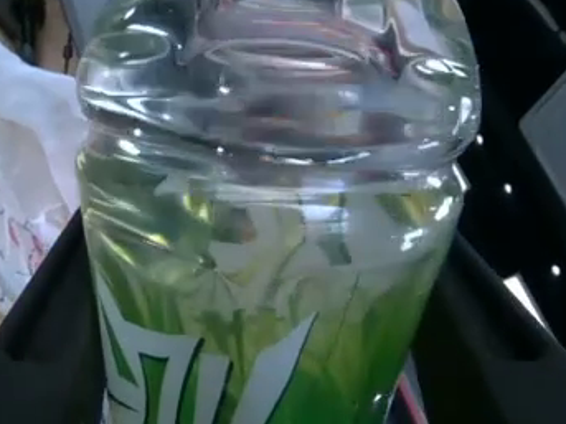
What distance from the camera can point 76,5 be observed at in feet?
2.582

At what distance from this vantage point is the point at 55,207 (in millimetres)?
618

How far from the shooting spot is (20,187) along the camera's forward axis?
22.42 inches

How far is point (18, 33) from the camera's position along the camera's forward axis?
0.826 metres

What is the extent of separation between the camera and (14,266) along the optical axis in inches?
18.00

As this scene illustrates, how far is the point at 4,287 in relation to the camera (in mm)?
384

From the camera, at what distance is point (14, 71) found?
0.468m

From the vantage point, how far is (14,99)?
506mm
